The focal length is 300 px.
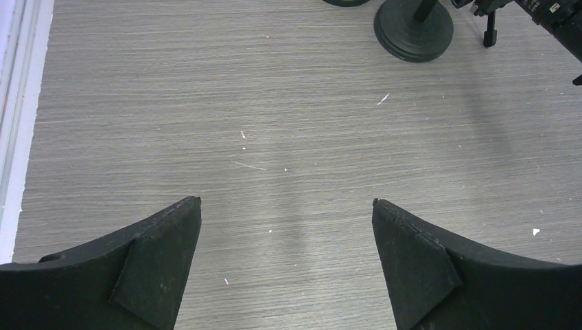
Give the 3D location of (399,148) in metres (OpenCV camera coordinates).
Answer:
(0.134, -0.023, 0.368)

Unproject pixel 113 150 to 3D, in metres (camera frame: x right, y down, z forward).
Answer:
(-0.206, -0.019, 0.343)

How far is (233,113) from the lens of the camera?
1.198 feet

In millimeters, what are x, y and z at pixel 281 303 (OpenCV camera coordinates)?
(-10, 144, 311)

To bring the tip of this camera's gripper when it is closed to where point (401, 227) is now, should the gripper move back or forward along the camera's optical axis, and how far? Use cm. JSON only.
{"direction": "back", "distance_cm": 4.1}

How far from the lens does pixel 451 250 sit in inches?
3.12

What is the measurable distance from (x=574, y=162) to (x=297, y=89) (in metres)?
0.37

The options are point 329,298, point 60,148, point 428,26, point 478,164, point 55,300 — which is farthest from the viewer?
point 428,26

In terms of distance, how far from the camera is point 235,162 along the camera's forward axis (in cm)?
34.9

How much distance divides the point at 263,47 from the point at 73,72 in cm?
23.9

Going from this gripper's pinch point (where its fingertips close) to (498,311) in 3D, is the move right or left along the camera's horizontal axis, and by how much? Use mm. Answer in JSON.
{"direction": "right", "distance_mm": 45}

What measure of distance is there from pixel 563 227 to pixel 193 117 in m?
0.47

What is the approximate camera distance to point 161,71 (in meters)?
0.37

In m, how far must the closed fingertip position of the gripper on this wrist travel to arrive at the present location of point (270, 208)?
0.19

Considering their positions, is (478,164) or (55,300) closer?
(55,300)

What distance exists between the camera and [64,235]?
0.32m

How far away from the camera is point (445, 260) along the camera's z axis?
7.9cm

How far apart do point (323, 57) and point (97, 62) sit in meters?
0.29

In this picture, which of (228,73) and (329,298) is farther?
(228,73)

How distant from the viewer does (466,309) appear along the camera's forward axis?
2.74 inches

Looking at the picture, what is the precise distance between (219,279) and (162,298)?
223mm

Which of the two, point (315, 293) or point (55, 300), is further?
point (315, 293)

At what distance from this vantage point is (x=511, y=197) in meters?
0.36

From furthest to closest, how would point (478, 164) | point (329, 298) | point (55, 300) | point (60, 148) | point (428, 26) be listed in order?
point (428, 26) > point (478, 164) > point (60, 148) > point (329, 298) > point (55, 300)

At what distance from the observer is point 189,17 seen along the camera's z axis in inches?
15.69

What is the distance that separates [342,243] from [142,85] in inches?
12.12

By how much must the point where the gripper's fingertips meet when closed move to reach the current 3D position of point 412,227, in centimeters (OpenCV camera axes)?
(4.4, 0.3, -4.9)
